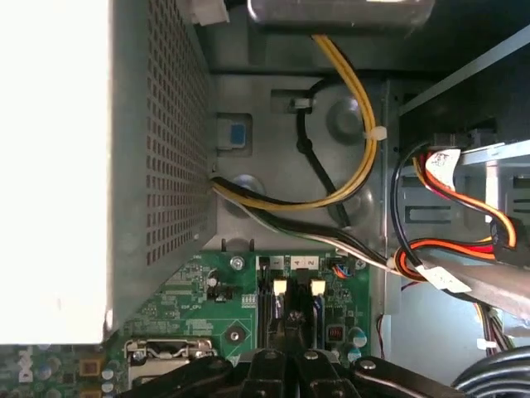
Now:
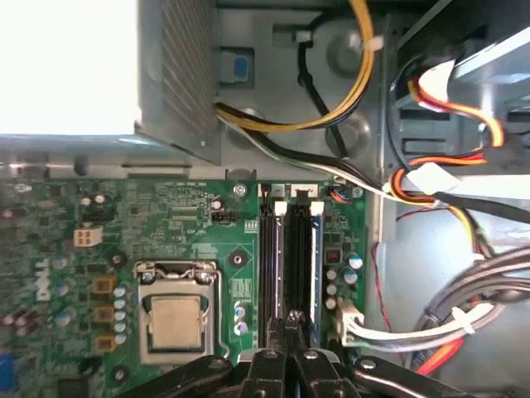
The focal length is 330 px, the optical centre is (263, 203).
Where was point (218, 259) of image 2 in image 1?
[213, 336]
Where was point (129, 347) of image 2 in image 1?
out of view
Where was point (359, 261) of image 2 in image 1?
[364, 339]
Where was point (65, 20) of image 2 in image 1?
[25, 217]
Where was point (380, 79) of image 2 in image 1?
[382, 144]
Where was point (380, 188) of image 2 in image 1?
[384, 263]
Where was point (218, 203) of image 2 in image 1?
[213, 280]
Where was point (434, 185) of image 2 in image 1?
[444, 284]
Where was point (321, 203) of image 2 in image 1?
[323, 282]
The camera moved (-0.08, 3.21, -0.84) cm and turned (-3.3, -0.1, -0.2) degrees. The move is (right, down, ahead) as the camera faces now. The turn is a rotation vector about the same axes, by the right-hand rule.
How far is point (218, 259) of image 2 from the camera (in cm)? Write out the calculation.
Same point in image 1: (213, 336)
Lens distortion: small
With the camera's turn undone = (213, 336) rotated by (3.3, 0.1, 0.2) degrees = (214, 314)
Parallax in y = 314 - 259 = 55 px
Pixels from centre = 314 - 203 = 111 px
Depth = (focal length · move down - pixels from centre · move ahead) / parallax = (330 · 3.21 - 111 · (-0.84)) / 55 = (1059.3 - (-93.24)) / 55 = 1152.54 / 55 = 21.0 cm
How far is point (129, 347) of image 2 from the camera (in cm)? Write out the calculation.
Same point in image 1: out of view, so can't triangulate
Depth by eye ≈ 20.7 cm
